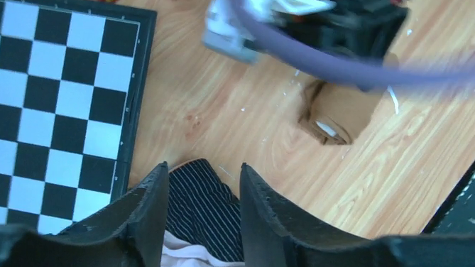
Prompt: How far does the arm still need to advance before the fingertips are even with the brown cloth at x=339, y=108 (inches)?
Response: That'd be 4.8 inches.

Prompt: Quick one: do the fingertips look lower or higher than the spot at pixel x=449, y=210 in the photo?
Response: The fingertips are higher in the photo.

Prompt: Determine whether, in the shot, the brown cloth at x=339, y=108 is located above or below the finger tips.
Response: The brown cloth at x=339, y=108 appears above the finger tips in the shot.

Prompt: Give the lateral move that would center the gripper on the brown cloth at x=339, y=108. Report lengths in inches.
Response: I'd say 5.0 inches to the right.

